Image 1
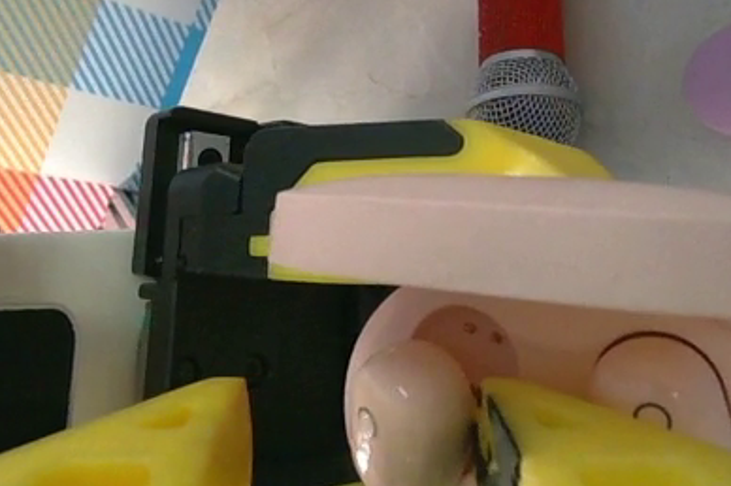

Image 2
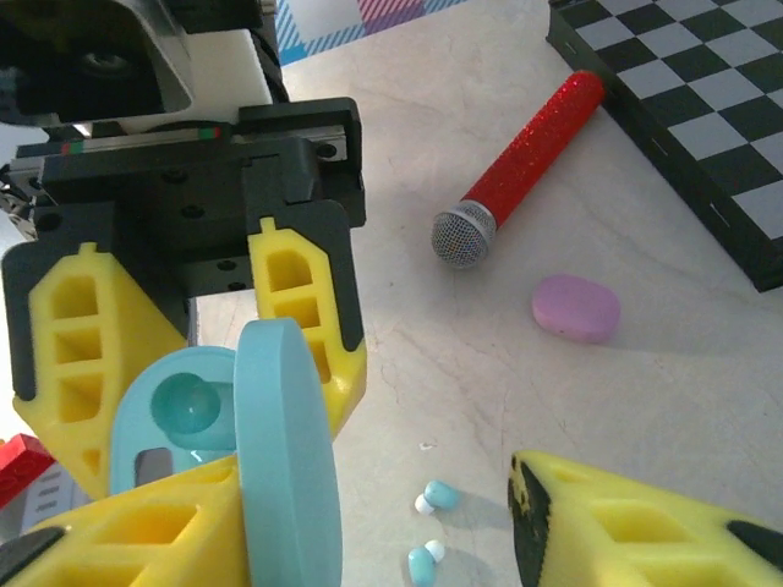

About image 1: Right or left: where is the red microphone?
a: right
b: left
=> a: right
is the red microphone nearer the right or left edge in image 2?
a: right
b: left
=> a: right
